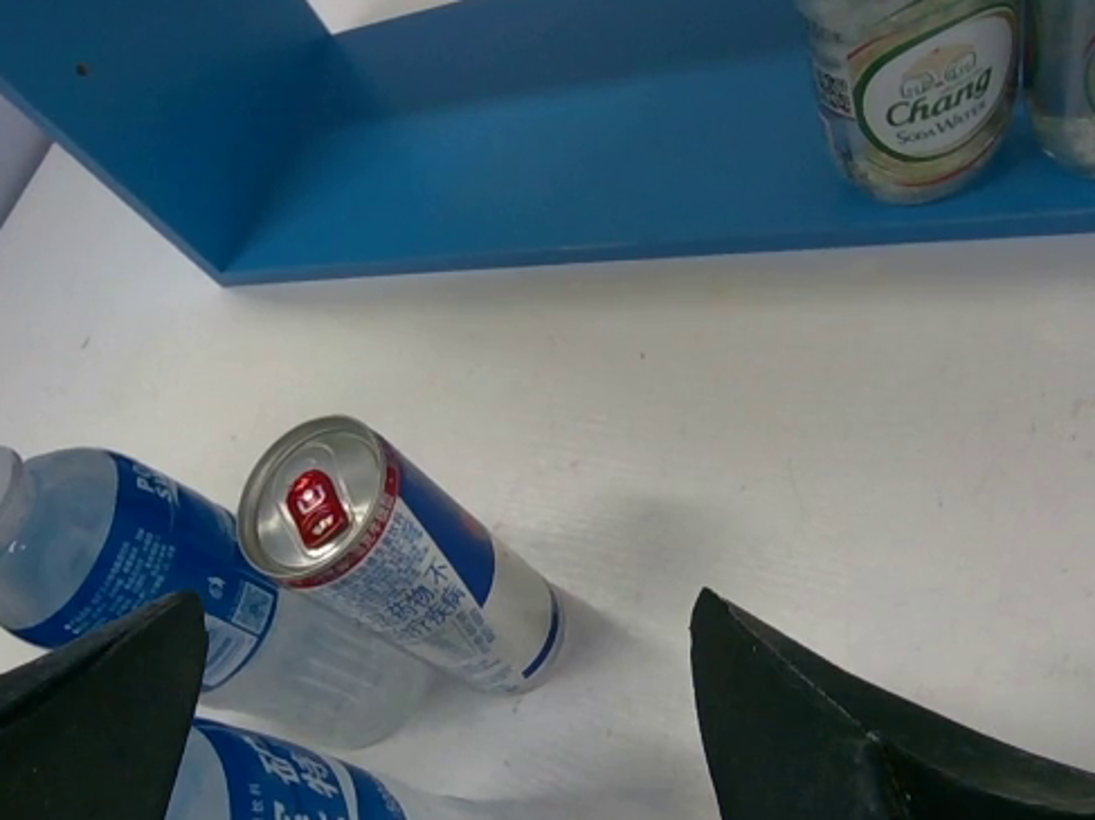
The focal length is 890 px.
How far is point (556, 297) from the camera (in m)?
0.419
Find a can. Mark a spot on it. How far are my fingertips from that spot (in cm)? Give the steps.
Where the fingertips would meet: pixel (442, 617), depth ≈ 14.9 cm
Can: pixel (345, 522), depth ≈ 24.3 cm
Forward = object depth − fingertip depth = 24.3 − 14.9 = 9.4 cm
Right of the fingertips ≈ -3.0 cm
Down from the fingertips ≈ -1.4 cm
Distance = √(forward² + right² + down²) = √(9.4² + (-3.0)² + (-1.4)²) = 10.0 cm
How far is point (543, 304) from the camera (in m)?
0.422
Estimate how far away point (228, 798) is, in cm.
18.4
